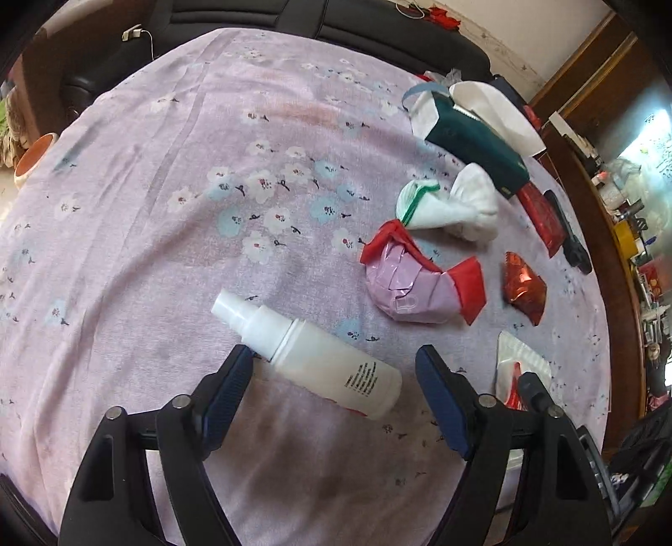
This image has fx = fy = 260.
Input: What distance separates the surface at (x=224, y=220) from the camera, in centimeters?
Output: 14.7 centimeters
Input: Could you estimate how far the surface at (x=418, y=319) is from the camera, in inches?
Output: 5.6 inches
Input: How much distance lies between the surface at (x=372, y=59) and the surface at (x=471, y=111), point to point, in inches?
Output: 10.0 inches
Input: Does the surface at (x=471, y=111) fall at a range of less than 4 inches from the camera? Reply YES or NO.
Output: NO
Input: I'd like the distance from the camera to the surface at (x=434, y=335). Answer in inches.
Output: 6.5 inches
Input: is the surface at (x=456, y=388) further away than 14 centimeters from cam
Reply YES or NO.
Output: NO
